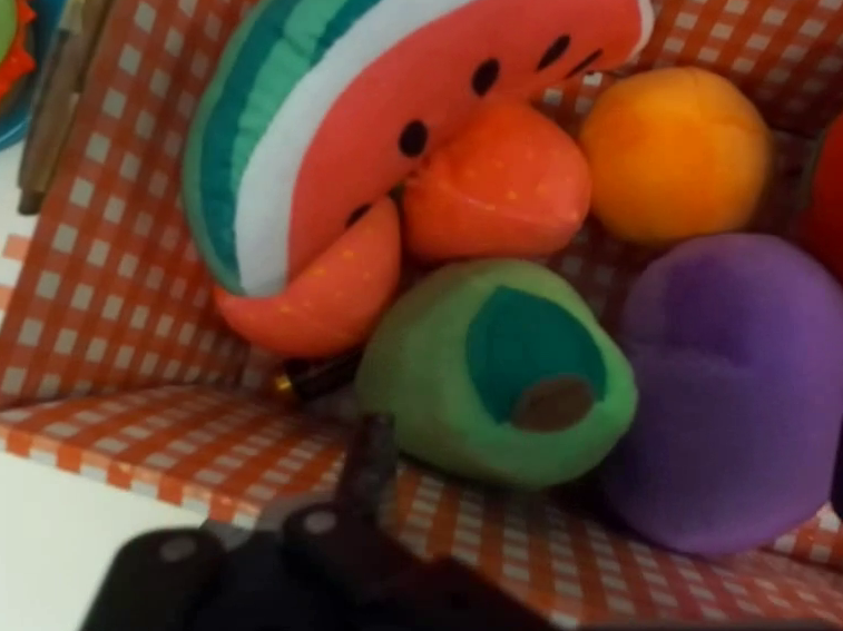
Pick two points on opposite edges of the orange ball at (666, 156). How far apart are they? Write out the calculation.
Real size ≈ 5.0 cm
Opposite edges: (589, 171), (771, 136)
Size in pixels = √((771 - 589)² + (171 - 136)²) = 185 px
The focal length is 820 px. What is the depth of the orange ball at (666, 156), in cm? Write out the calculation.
Depth = focal length · real size / size in pixels = 820 · 5.0 / 185 = 22.2 cm
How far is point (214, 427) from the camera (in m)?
0.188
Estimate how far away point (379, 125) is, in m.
0.167
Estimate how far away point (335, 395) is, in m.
0.242
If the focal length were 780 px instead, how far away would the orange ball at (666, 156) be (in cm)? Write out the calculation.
Depth = focal length · real size / size in pixels = 780 · 5.0 / 185 = 21.1 cm
